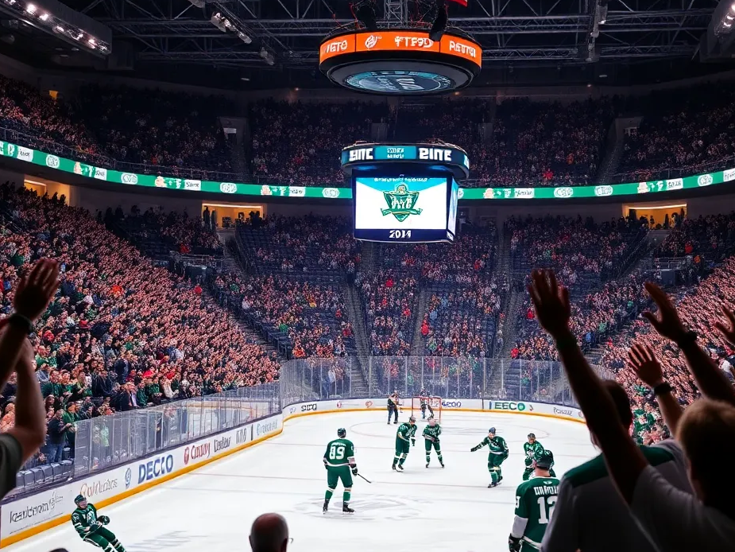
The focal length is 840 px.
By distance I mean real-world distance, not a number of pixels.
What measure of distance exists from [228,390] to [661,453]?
80.9 feet

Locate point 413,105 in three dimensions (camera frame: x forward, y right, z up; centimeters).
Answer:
(4870, 268, 988)

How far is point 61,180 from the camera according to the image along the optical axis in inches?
1565

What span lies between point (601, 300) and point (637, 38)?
12274 millimetres

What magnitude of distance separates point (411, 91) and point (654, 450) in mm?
25423

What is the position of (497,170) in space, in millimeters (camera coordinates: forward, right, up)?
(45413, 7085, 5719)

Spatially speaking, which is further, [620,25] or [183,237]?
[183,237]

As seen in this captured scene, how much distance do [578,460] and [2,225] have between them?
772 inches

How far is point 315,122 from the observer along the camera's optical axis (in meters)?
48.1

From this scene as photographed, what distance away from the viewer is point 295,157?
4645 cm

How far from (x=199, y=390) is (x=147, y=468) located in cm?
781

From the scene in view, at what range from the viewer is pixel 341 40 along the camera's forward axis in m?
24.2

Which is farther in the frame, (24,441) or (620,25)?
(620,25)

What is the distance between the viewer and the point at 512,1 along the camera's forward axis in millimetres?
35564

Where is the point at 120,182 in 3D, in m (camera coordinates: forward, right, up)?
(38.52, -11.23, 4.24)

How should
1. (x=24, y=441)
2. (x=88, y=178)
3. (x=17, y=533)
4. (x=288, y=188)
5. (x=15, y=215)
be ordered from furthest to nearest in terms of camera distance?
(x=288, y=188), (x=88, y=178), (x=15, y=215), (x=17, y=533), (x=24, y=441)

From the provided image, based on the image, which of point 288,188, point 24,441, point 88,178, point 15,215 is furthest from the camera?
point 288,188

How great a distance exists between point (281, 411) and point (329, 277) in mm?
15578

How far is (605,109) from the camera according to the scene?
152 feet

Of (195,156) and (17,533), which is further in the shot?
(195,156)

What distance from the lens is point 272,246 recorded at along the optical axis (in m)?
45.6

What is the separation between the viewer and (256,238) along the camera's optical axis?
1803 inches

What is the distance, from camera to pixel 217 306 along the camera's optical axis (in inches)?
1532
